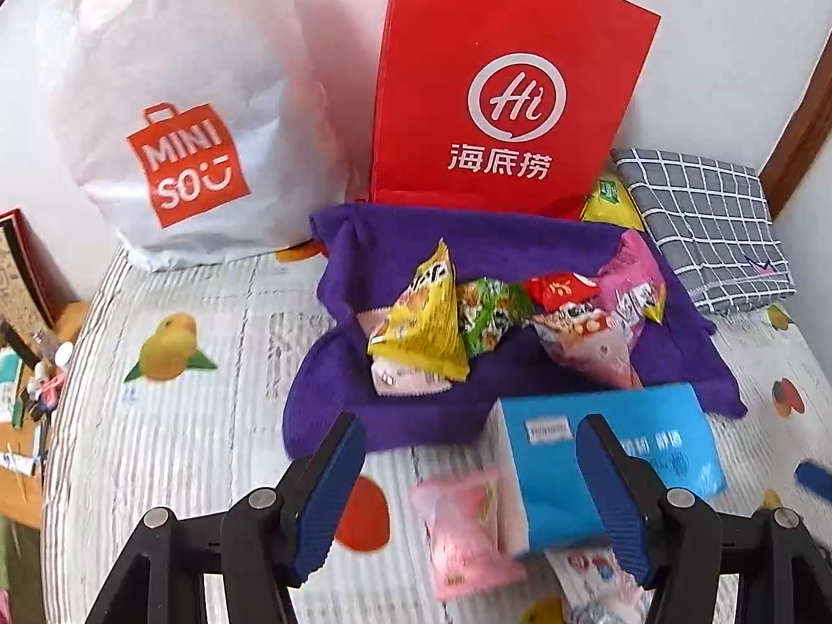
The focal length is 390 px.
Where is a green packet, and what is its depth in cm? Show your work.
Location: (489, 306)
Opposite edges: (484, 277), (502, 336)
Span in pixels = √((502 - 484)² + (336 - 277)²) = 62 px
Real span ≈ 4.4 cm
Depth = focal length × real span / span in pixels = 390 × 4.4 / 62 = 27.7 cm
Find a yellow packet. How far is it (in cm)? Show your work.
Location: (419, 335)
Opposite edges: (415, 367), (449, 254)
Span in pixels = √((449 - 415)² + (367 - 254)²) = 118 px
Real span ≈ 7.6 cm
Depth = focal length × real span / span in pixels = 390 × 7.6 / 118 = 25.1 cm
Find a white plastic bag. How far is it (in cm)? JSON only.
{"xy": [189, 102], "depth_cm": 18.0}
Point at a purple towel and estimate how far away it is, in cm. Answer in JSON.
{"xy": [376, 246], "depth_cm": 34.0}
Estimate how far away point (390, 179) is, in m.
0.331
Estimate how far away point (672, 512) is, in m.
0.067
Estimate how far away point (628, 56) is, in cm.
26.3
